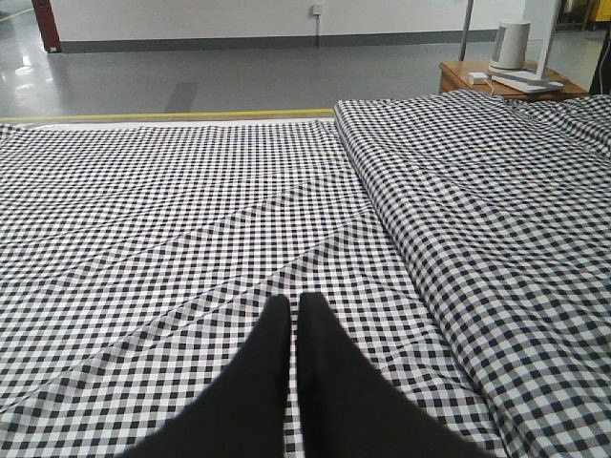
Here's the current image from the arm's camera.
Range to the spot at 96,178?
Its depth is about 115.6 cm.
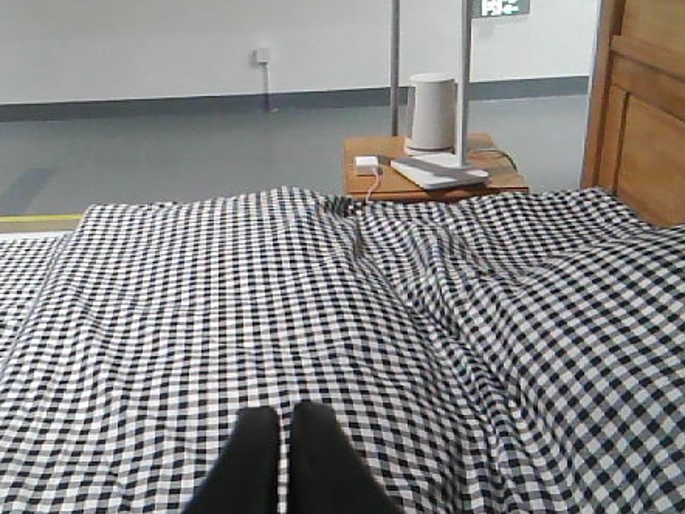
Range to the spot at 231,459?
Its depth is about 9.6 cm.
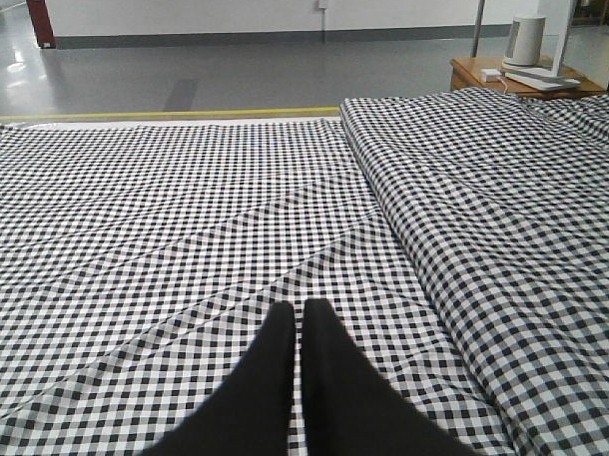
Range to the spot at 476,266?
Its depth is about 70.8 cm.
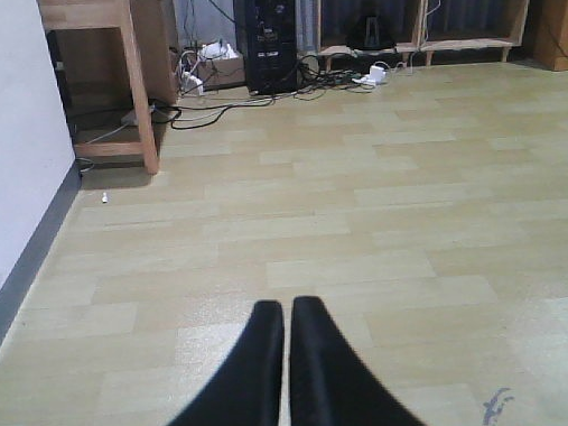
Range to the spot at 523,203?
Its depth is about 187.7 cm.
